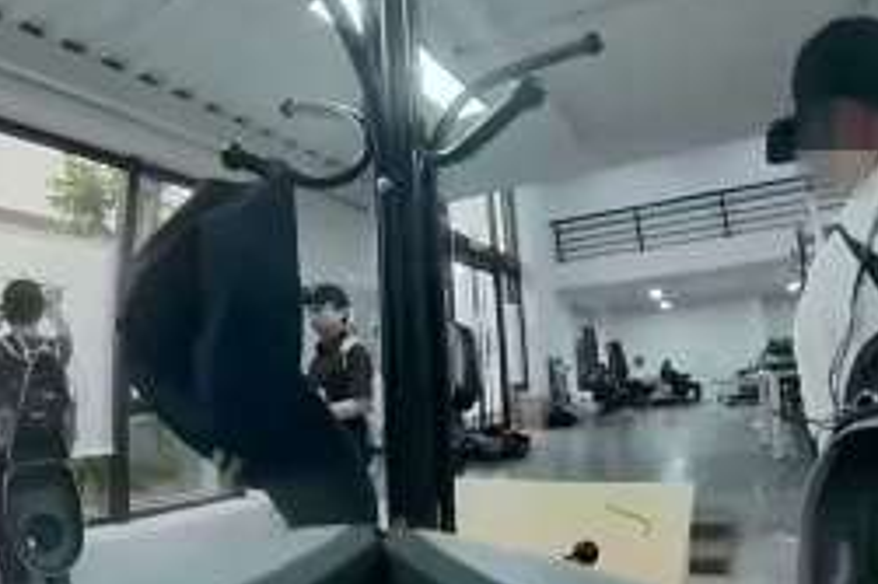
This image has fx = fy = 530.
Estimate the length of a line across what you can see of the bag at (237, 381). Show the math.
Actual span ≈ 19.3 cm
Endpoints: (191, 199), (266, 494)
Apparent span = √((266 - 191)² + (494 - 199)²) = 304 px
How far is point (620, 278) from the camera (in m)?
4.860
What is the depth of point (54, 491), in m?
1.627
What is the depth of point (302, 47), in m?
2.614
